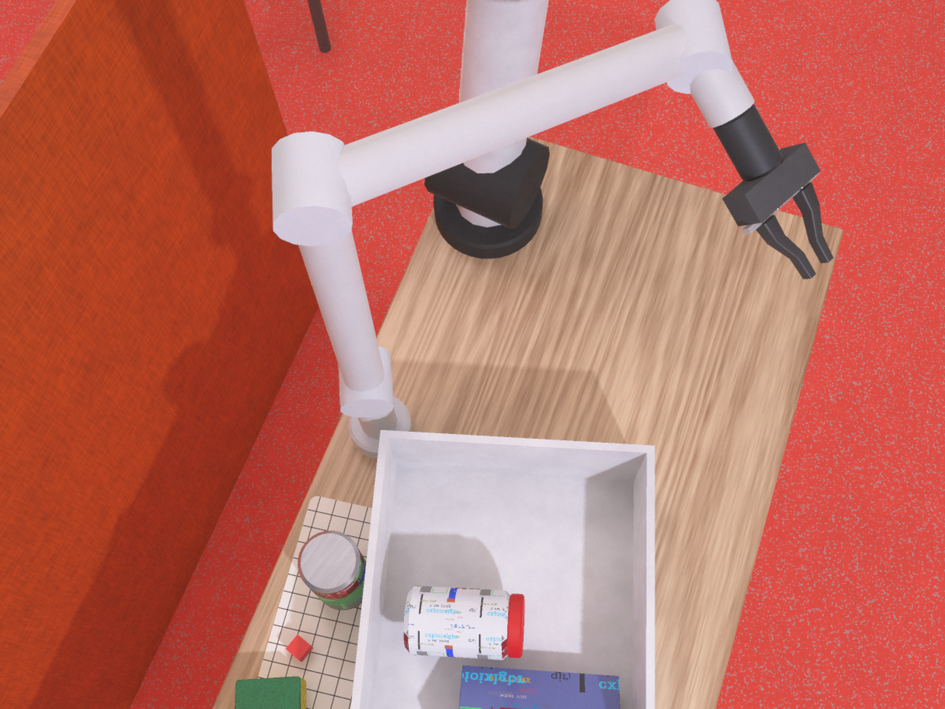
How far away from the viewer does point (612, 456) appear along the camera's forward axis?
1.134 meters

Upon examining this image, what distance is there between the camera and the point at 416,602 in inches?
42.37

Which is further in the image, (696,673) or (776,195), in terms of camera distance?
(696,673)

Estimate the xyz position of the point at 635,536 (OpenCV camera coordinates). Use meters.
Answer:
(0.186, 0.207, 1.171)

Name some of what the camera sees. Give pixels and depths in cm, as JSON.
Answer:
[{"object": "jar", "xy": [464, 622], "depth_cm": 106.2}]

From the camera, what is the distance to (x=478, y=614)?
3.490 ft

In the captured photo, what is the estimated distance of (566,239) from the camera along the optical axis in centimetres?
135.3

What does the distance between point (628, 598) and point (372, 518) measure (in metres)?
0.311

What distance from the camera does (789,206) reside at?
7.157 feet

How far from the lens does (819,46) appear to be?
2338 millimetres

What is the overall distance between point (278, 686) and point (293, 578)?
0.129 meters

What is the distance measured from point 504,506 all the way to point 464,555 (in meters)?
0.075

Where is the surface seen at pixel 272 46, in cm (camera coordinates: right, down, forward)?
(-46.4, -71.3, 237.6)

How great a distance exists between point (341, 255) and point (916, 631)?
4.880 feet

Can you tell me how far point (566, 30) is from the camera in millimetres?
2373

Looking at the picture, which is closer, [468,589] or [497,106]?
[497,106]

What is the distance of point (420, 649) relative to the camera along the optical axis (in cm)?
107.4

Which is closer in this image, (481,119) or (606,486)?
(481,119)
